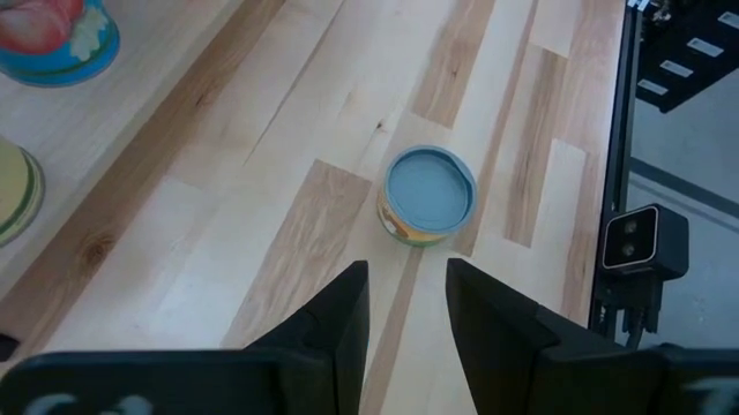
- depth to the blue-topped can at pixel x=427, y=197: 10.1 inches.
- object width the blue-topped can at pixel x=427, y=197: 2.4 inches.
